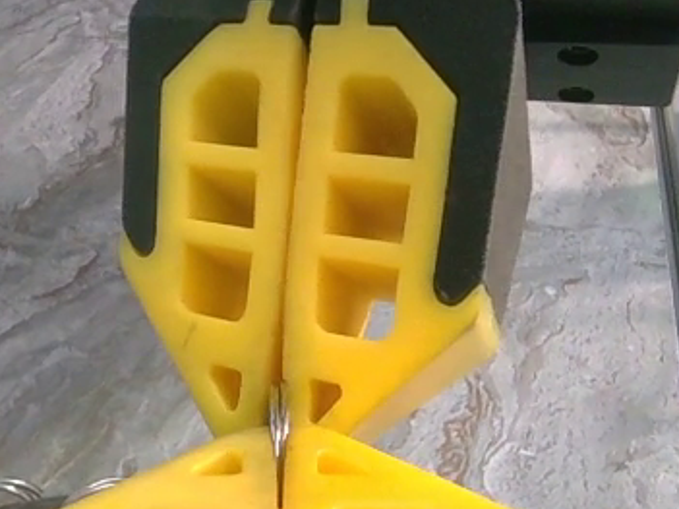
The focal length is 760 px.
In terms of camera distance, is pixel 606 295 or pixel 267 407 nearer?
pixel 267 407

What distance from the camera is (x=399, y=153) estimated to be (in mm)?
109

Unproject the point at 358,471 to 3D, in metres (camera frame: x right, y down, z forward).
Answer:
(0.002, 0.022, 0.081)

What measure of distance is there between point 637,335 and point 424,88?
0.286 m

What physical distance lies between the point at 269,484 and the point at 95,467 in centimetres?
23.1

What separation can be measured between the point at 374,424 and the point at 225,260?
0.099ft

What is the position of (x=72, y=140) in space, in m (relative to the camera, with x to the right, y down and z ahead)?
(-0.162, -0.069, 0.444)

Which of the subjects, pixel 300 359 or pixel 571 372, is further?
pixel 571 372

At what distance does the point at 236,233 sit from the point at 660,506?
9.51 inches

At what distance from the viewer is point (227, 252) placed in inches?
4.11

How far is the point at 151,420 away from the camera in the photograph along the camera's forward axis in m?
0.300

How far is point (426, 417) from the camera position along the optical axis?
0.309m

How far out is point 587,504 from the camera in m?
0.286

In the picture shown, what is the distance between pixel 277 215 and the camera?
0.331 feet

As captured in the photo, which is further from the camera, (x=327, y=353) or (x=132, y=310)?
(x=132, y=310)

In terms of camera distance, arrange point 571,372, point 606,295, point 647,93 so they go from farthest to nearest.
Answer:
1. point 606,295
2. point 571,372
3. point 647,93

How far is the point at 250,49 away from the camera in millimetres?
100

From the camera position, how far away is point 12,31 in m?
0.552

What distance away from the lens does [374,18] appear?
94 mm

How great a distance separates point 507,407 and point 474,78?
0.243 meters

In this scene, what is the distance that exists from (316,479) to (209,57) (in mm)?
56

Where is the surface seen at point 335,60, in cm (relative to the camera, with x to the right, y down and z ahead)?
(-0.1, -2.5, 9.6)

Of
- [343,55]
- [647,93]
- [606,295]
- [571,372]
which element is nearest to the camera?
[343,55]
